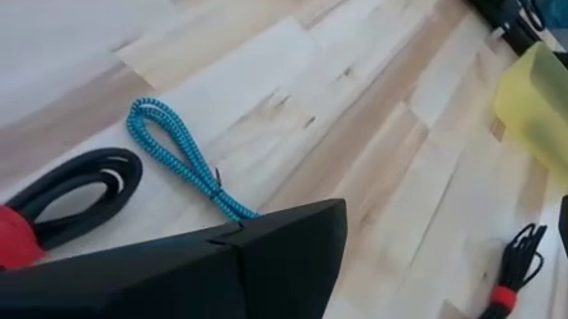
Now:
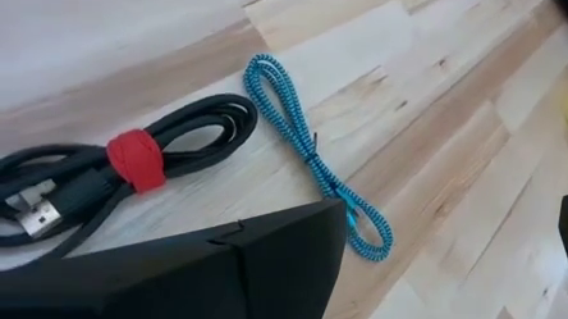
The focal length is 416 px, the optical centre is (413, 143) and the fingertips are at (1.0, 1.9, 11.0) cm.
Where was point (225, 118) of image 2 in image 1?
[104, 173]
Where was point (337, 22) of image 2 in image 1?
[226, 50]
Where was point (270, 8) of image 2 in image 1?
[148, 47]
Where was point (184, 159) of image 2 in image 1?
[63, 226]
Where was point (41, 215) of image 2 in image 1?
out of view
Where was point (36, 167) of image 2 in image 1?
out of view
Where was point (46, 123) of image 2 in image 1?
out of view
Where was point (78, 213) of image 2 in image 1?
out of view
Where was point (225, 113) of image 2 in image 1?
[105, 168]
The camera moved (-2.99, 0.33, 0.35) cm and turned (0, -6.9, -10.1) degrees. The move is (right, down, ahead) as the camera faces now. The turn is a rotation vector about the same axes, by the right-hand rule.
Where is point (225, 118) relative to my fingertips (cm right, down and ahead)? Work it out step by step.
In image 1: (104, 173)
Lens distortion: small
Without the rotation = (104, 173) rotated by (0, 6.9, 10.1) degrees = (175, 124)
Parallax in x = 175 − 225 = -50 px
Pixels from centre = 175 − 413 = -238 px
Depth = (focal length × move right − pixels from centre × move ahead) / parallax = (416 × (-2.99) − (-238) × 0.35) / (-50) = (-1243.84 − (-83.3)) / (-50) = -1160.54 / (-50) = 23.2 cm
Right of the camera = (x − centre x) × depth / focal length = (225 − 413) × 23.2 / 416 = -10.5 cm
Down from the camera = (y − centre y) × depth / focal length = (118 − 143) × 23.2 / 416 = -1.4 cm
Offset = (right, down, depth) − fingertips = (-10.5, -1.4, 23.2) − (1.0, 1.9, 11.0) = (-11.5, -3.3, 12.2) cm
Would closing now pinch that exact spot? no
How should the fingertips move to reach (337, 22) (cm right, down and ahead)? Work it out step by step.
In image 1: (226, 50)
Lens distortion: small
Without the rotation = (226, 50) rotated by (0, 6.9, 10.1) degrees = (301, 28)
Parallax in x = 301 − 337 = -36 px
Pixels from centre = 301 − 413 = -112 px
Depth = (focal length × move right − pixels from centre × move ahead) / parallax = (416 × (-2.99) − (-112) × 0.35) / (-36) = (-1243.84 − (-39.2)) / (-36) = -1204.64 / (-36) = 33.5 cm
Right of the camera = (x − centre x) × depth / focal length = (337 − 413) × 33.5 / 416 = -6.1 cm
Down from the camera = (y − centre y) × depth / focal length = (22 − 143) × 33.5 / 416 = -9.7 cm
Offset = (right, down, depth) − fingertips = (-6.1, -9.7, 33.5) − (1.0, 1.9, 11.0) = (-7.1, -11.6, 22.5) cm
Would closing now pinch that exact spot? no
